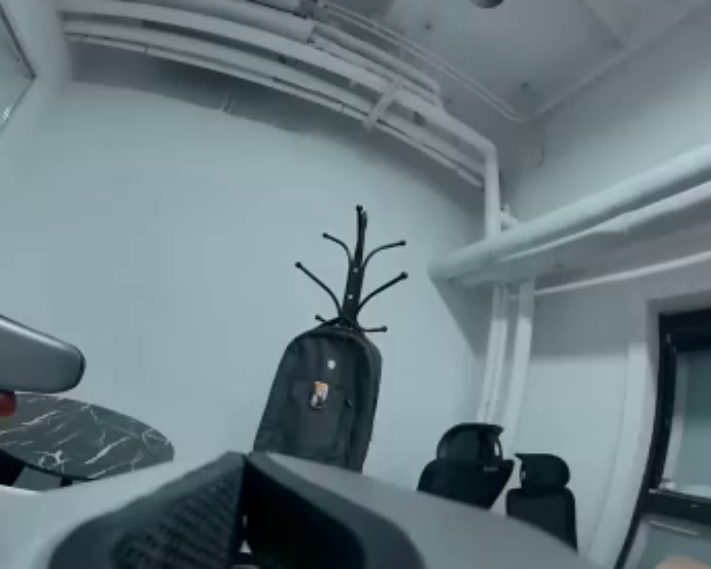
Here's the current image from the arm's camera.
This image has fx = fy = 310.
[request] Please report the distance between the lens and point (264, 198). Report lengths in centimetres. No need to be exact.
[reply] approximately 171 cm
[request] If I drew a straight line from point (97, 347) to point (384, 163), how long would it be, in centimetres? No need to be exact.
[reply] approximately 213 cm
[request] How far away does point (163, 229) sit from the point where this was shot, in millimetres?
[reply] approximately 1399 mm
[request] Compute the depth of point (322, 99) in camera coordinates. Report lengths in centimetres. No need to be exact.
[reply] approximately 175 cm
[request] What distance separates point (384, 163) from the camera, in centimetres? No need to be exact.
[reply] approximately 219 cm
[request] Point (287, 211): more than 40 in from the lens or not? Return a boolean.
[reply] true
